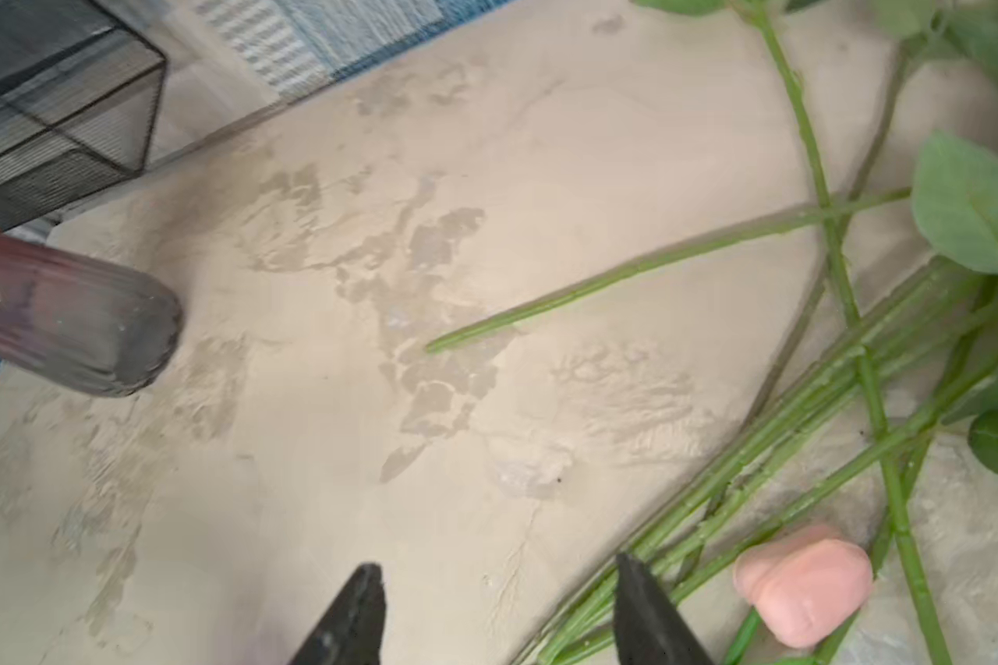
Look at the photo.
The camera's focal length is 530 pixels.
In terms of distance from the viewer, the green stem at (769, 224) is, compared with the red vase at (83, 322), closer.
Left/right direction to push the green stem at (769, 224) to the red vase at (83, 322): left.
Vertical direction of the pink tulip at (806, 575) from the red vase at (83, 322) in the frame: down
